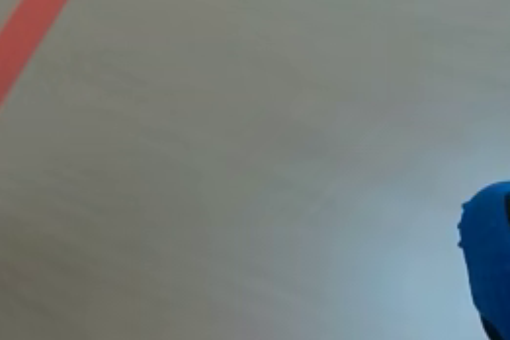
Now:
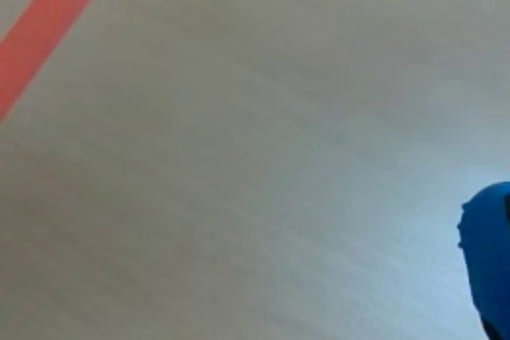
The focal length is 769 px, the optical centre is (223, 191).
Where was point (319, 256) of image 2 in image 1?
[244, 285]
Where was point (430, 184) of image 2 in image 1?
[345, 208]
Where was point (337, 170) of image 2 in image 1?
[257, 204]
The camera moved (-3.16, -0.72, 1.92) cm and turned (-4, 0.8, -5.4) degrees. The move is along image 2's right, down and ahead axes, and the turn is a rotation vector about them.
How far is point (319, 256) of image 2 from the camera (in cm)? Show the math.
Same point in image 1: (244, 285)
Lens distortion: small
Without the rotation = (244, 285) rotated by (4, -0.8, 5.4) degrees = (227, 232)
Parallax in x = 227 − 319 = -92 px
Pixels from centre = 227 − 223 = 4 px
Depth = (focal length × move right − pixels from centre × move ahead) / parallax = (769 × (-3.16) − 4 × 1.92) / (-92) = (-2430.04 − 7.68) / (-92) = -2437.72 / (-92) = 26.5 cm
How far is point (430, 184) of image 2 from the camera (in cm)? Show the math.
Same point in image 1: (345, 208)
Lens distortion: small
Without the rotation = (345, 208) rotated by (4, -0.8, 5.4) degrees = (334, 165)
Parallax in x = 334 − 430 = -96 px
Pixels from centre = 334 − 223 = 111 px
Depth = (focal length × move right − pixels from centre × move ahead) / parallax = (769 × (-3.16) − 111 × 1.92) / (-96) = (-2430.04 − 213.12) / (-96) = -2643.16 / (-96) = 27.5 cm
